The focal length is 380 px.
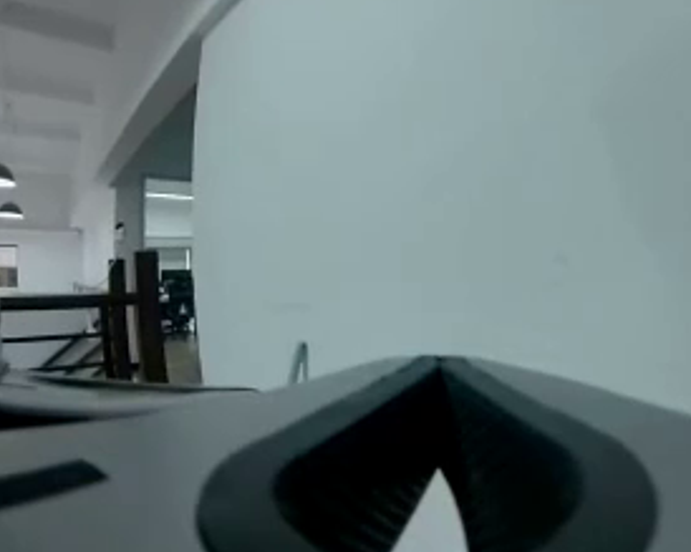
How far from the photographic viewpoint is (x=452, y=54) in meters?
0.531

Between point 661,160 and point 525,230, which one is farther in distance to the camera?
point 525,230

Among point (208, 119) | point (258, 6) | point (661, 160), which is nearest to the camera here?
point (661, 160)

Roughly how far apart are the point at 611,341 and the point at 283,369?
2.653 ft

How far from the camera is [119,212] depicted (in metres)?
3.822

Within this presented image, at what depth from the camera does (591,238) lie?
0.421m

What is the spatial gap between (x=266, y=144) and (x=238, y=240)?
1.019 ft

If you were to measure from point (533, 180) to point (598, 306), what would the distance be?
0.193 meters

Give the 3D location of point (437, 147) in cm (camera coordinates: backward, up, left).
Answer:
(-58.5, 20.7, -14.6)

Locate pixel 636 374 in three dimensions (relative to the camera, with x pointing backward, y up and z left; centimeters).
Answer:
(-40.5, -14.8, -35.1)

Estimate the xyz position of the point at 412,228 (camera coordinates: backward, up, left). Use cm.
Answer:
(-65.3, 8.0, -11.3)

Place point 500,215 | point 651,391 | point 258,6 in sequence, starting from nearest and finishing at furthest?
point 651,391, point 500,215, point 258,6

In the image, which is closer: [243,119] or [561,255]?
[561,255]

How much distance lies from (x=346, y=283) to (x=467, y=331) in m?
0.291

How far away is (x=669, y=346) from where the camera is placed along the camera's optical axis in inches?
14.49

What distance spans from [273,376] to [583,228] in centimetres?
89.7

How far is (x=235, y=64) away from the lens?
45.34 inches

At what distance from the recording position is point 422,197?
0.627 metres

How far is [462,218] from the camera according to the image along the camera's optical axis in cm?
57.1

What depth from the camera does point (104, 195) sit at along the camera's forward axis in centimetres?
382.6

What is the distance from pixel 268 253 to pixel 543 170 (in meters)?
0.757

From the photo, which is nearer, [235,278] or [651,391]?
[651,391]

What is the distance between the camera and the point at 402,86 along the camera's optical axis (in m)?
0.625
